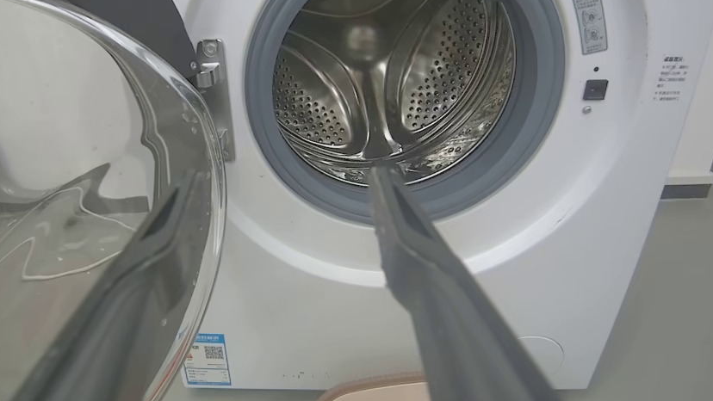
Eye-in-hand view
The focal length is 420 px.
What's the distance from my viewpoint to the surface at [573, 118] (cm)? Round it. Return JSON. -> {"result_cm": 49}
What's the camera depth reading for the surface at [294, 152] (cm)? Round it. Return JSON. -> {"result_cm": 52}
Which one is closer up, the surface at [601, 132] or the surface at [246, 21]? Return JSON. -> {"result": "surface at [246, 21]"}
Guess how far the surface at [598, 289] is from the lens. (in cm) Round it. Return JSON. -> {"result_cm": 60}
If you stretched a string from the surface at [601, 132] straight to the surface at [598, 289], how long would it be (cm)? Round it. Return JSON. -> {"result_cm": 22}
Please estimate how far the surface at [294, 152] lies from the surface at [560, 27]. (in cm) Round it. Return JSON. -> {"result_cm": 32}
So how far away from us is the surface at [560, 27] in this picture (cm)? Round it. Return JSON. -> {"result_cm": 44}
